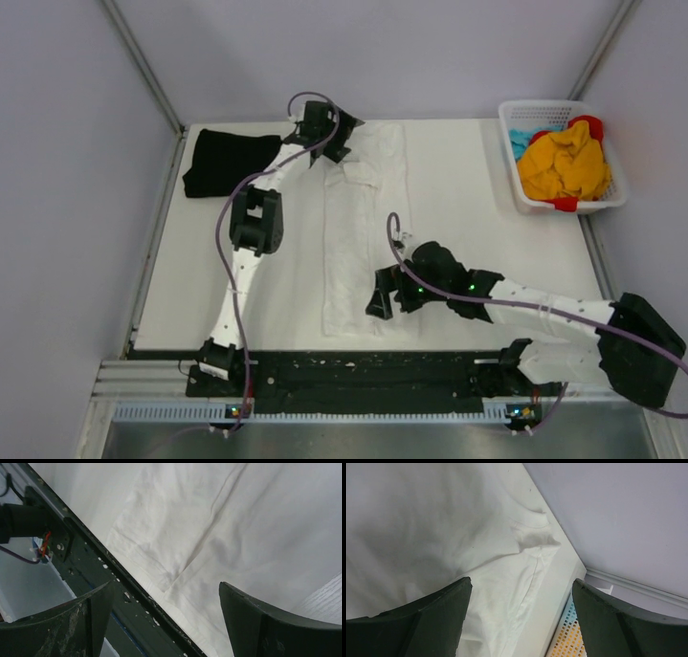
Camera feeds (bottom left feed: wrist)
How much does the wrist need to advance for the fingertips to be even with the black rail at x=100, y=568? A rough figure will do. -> about 10 cm
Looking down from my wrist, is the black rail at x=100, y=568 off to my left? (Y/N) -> Y
